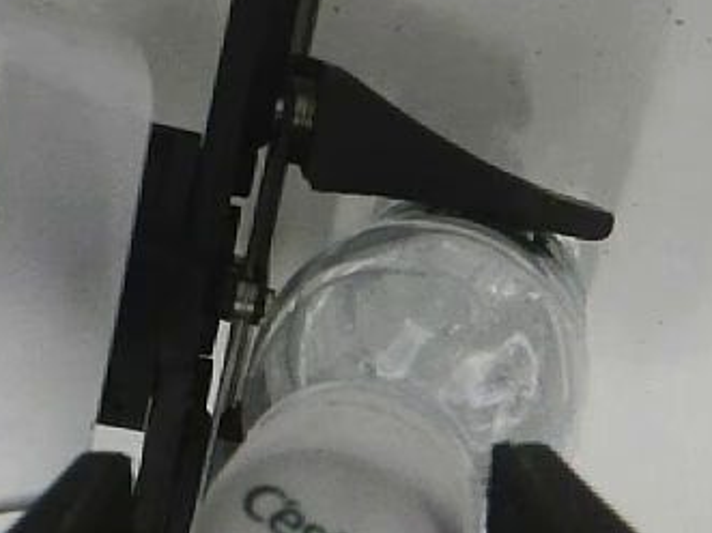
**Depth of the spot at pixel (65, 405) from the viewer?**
approx. 0.143 m

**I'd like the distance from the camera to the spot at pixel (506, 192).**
approx. 0.216 m

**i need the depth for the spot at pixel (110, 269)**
approx. 0.141 m

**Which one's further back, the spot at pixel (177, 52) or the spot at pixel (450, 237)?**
the spot at pixel (177, 52)

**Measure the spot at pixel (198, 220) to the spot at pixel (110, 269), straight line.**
approx. 0.058 m

